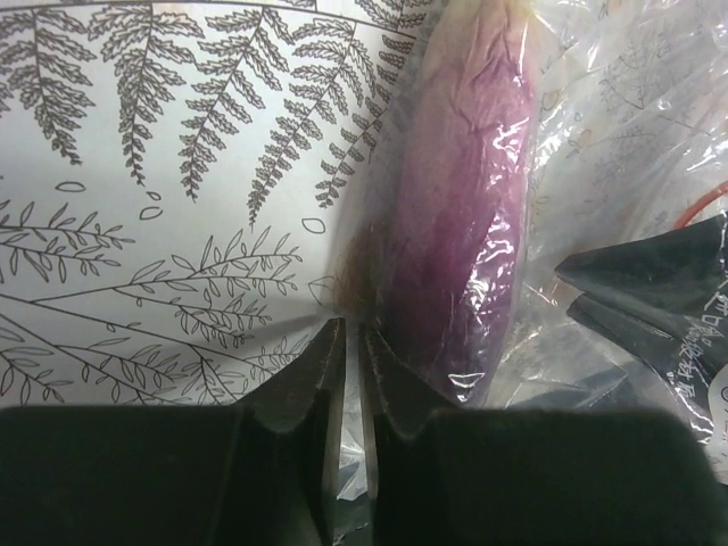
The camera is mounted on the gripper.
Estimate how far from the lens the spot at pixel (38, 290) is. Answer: About 3.9 inches from the camera.
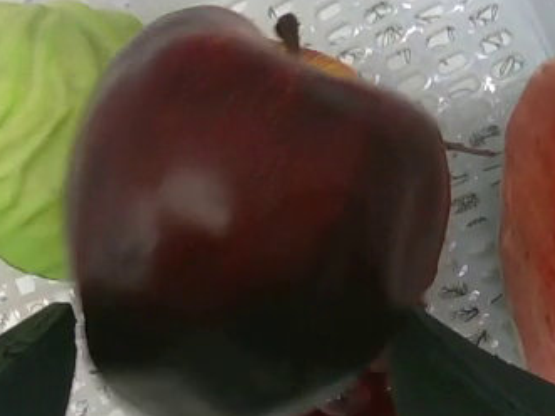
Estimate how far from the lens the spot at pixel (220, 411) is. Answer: About 5.5 inches from the camera.
